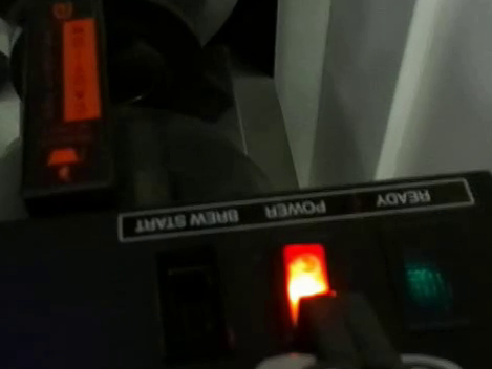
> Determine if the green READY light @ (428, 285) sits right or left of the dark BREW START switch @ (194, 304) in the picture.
right
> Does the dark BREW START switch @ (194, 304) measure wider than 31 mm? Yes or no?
No.
